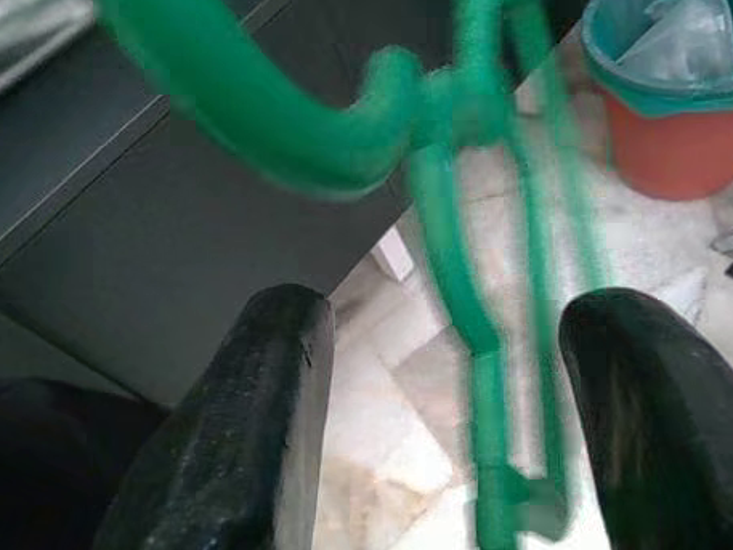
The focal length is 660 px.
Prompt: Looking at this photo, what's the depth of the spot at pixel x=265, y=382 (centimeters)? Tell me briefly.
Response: About 6.9 cm from the camera.

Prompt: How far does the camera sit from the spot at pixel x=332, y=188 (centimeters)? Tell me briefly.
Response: Depth: 6.7 cm.

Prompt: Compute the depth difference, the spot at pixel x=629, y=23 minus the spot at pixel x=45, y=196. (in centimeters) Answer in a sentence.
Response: Depth difference is 35.5 cm.

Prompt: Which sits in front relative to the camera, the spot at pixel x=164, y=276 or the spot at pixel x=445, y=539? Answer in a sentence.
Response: Pretty sure it's the spot at pixel x=164, y=276.

